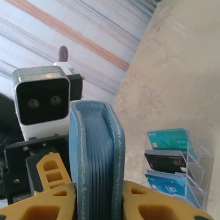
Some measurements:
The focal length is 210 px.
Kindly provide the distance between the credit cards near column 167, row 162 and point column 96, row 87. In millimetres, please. The distance separating the credit cards near column 167, row 162 and point column 96, row 87 is roughly 502 millimetres.
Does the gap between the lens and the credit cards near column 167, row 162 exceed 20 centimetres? Yes
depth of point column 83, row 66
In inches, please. The distance between the lens and point column 83, row 66 is 30.6 inches.
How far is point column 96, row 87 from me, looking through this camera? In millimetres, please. Point column 96, row 87 is at a depth of 808 millimetres.
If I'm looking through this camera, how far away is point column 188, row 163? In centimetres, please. The distance between the lens and point column 188, row 163 is 32.7 centimetres.
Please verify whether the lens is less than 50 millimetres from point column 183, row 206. No
